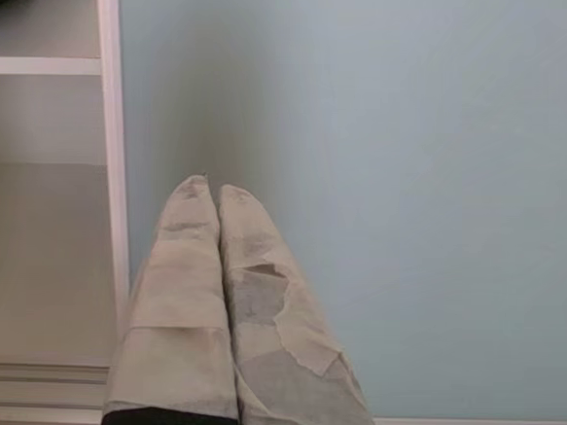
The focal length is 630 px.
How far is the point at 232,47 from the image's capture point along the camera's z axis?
0.484 meters

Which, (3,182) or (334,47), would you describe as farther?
(3,182)

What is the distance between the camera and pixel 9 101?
105.3cm

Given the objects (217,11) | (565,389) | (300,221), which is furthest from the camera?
(565,389)

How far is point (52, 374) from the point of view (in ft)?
2.608

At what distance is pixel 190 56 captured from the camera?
1.584ft

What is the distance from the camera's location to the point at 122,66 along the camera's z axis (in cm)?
47.7

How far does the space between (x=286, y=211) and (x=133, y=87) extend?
184mm

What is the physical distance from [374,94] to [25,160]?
81.5cm

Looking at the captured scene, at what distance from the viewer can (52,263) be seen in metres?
0.944

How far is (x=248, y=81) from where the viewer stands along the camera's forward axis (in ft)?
1.654

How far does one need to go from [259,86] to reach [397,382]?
17.61 inches

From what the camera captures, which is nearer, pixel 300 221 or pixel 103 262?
pixel 300 221

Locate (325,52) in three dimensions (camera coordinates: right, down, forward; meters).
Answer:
(0.029, -0.121, 0.500)

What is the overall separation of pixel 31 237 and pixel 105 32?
61.6 centimetres

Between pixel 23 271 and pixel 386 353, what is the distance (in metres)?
0.543

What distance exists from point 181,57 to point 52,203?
0.662 metres

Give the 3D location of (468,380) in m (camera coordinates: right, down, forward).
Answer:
(0.216, 0.203, 0.812)

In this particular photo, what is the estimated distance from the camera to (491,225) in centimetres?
64.7

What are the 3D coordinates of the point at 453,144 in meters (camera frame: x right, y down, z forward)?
(0.139, -0.057, 0.577)

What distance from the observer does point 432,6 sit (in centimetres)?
49.3

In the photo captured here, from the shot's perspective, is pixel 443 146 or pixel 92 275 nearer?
pixel 443 146

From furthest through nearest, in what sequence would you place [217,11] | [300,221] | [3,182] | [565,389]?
[3,182], [565,389], [300,221], [217,11]
